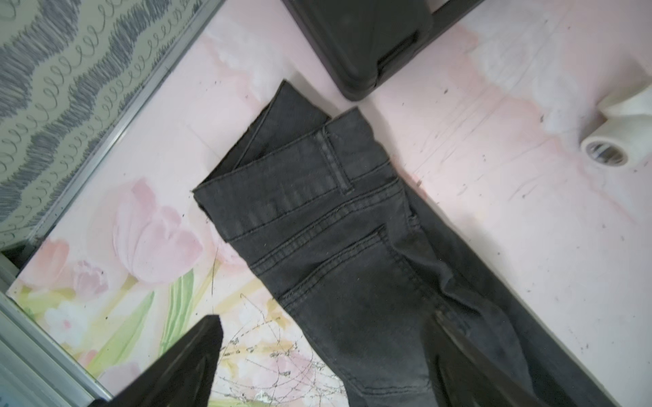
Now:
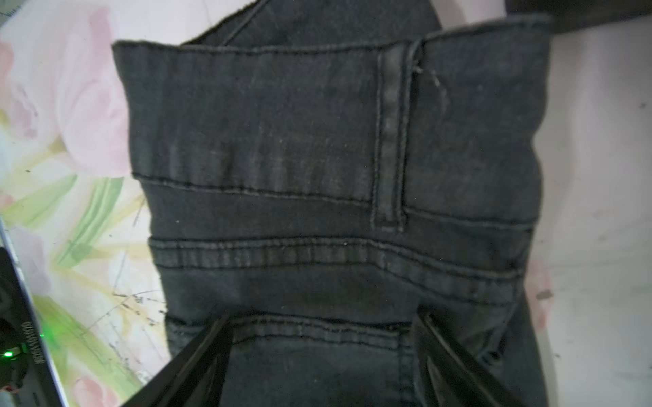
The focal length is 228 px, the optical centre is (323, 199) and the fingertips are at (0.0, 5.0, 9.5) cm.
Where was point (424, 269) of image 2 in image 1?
[368, 198]
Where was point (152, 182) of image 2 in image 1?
[245, 235]
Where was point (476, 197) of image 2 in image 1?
[368, 162]
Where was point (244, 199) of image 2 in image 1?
[288, 217]
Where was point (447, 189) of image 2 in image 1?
[358, 166]
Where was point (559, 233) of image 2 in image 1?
[408, 158]
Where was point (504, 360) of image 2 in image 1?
[416, 214]
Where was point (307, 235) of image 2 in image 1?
[321, 216]
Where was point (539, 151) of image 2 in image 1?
[380, 138]
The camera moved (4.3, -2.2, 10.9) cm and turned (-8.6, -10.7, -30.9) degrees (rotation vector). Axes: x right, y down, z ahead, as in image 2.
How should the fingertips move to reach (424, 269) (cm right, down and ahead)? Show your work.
Match in image 1: (368, 198)
Lens distortion: small, but non-square pixels can throw off triangulation
Depth by eye ≈ 9.1 cm
Right of the camera ≈ 4.0 cm
Down from the camera ≈ 2.6 cm
From the fingertips = (right, down, depth) - fingertips = (4.0, 2.6, 9.1) - (0.0, 5.0, 9.5) = (4.0, -2.4, -0.4) cm
Between the fingers? no
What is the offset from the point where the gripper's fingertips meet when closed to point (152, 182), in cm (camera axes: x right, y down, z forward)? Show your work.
Match in image 1: (245, 235)
Lens distortion: small
Corrected for the turn = (245, 235) rotated by (8.6, 10.7, 30.9) degrees = (290, 169)
Parallax in x = 290 - 152 = 138 px
Pixels from centre = 290 - 323 = -33 px
Depth = (focal length × move right - pixels from centre × move ahead) / parallax = (228 × 4.3 - (-33) × 10.9) / 138 = (980.4 - (-359.7)) / 138 = 1340.1 / 138 = 9.7 cm
Right of the camera = (x - centre x) × depth / focal length = (152 - 323) × 9.7 / 228 = -7.3 cm
Down from the camera = (y - centre y) × depth / focal length = (182 - 199) × 9.7 / 228 = -0.7 cm
From the fingertips = (right, down, depth) - fingertips = (-7.3, -0.7, 9.7) - (0.0, 5.0, 9.5) = (-7.3, -5.7, 0.2) cm
Between the fingers? no
